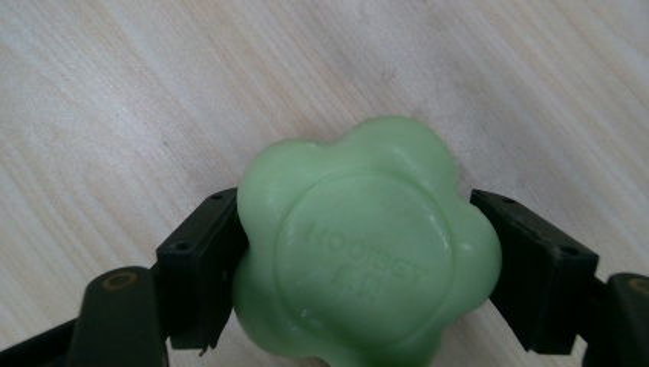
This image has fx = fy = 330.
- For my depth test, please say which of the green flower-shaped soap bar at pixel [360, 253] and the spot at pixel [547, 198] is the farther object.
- The spot at pixel [547, 198].
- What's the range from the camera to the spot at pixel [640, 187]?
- 109mm.
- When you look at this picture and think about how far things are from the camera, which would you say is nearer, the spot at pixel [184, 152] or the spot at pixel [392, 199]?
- The spot at pixel [392, 199].
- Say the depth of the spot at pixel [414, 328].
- 62mm.
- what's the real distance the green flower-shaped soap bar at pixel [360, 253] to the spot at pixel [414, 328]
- 17mm.
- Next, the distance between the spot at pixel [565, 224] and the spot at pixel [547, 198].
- 11mm.
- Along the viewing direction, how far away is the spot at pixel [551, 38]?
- 106mm.
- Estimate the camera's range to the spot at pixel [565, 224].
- 109mm.
